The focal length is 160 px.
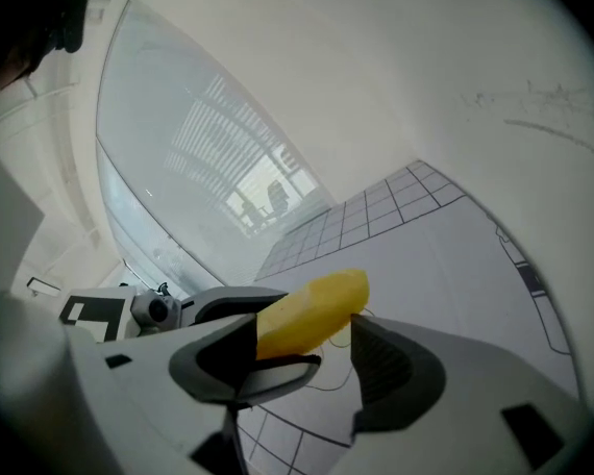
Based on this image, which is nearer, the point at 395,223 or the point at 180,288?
the point at 395,223

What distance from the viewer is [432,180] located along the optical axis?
241 millimetres

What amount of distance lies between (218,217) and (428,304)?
31.40 inches

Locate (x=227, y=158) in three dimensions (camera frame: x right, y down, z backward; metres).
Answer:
(-0.251, -0.284, -0.511)

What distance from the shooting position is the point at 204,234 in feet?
2.728

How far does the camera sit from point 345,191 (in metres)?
0.454

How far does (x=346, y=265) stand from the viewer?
27.2 cm

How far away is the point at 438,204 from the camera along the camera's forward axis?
0.659 feet

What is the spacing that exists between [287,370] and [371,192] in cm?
42.6

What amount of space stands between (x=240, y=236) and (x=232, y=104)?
55.5cm

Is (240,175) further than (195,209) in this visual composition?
No

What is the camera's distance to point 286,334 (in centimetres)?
9.1

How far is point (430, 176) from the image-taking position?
25.2 cm

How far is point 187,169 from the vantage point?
58.4 centimetres

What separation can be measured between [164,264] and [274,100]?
6.052 feet

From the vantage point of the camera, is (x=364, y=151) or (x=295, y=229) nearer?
(x=364, y=151)

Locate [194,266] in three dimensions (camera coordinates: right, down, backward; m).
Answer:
(-0.828, 0.229, -1.137)

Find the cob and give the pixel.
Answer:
(308,315)
